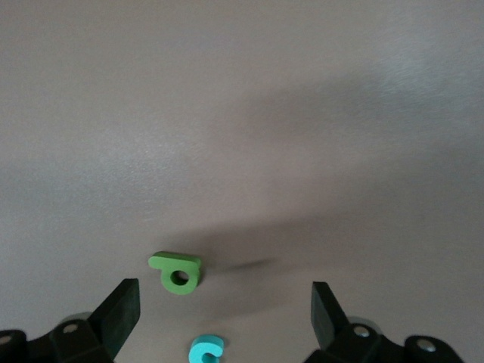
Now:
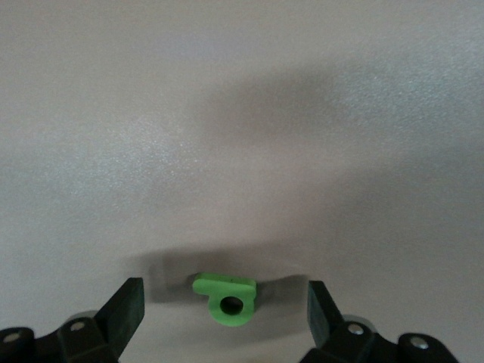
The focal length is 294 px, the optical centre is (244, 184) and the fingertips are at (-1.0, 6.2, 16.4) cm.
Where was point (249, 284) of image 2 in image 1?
[193, 261]
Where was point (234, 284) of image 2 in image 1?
[181, 261]
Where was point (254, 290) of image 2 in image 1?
[197, 264]
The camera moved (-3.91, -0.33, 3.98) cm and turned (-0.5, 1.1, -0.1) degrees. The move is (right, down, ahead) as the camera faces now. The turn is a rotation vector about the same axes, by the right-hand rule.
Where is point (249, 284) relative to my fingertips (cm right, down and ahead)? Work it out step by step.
Match in image 1: (193, 261)
Lens distortion: small
Without the rotation = (193, 261) rotated by (0.5, -1.1, 0.1) degrees = (187, 258)
Shift in x = 187 - 249 = -62 px
Pixels from centre = 187 - 244 = -57 px
Depth = (focal length * move right - pixels from centre * move ahead) / shift = (294 * (-3.91) - (-57) * 3.98) / (-62) = (-1149.54 - (-226.86)) / (-62) = -922.68 / (-62) = 14.9 cm
Right of the camera = (x - centre x) * depth / focal length = (249 - 244) * 14.9 / 294 = 0.3 cm
Down from the camera = (y - centre y) * depth / focal length = (284 - 184) * 14.9 / 294 = 5.1 cm
Offset = (right, down, depth) - fingertips = (0.3, 5.1, 14.9) - (-1.0, 6.2, 16.4) = (1.3, -1.1, -1.5) cm
Between the fingers? maybe
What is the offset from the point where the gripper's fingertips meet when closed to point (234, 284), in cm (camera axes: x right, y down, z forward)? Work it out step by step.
Match in image 1: (181, 261)
Lens distortion: small
Without the rotation = (181, 261) rotated by (0.5, -1.1, 0.1) degrees = (175, 258)
Shift in x = 175 - 234 = -59 px
Pixels from centre = 175 - 244 = -69 px
Depth = (focal length * move right - pixels from centre * move ahead) / shift = (294 * (-3.91) - (-69) * 3.98) / (-59) = (-1149.54 - (-274.62)) / (-59) = -874.92 / (-59) = 14.8 cm
Right of the camera = (x - centre x) * depth / focal length = (234 - 244) * 14.8 / 294 = -0.5 cm
Down from the camera = (y - centre y) * depth / focal length = (284 - 184) * 14.8 / 294 = 5.0 cm
Offset = (right, down, depth) - fingertips = (-0.5, 5.0, 14.8) - (-1.0, 6.2, 16.4) = (0.5, -1.2, -1.6) cm
Between the fingers? maybe
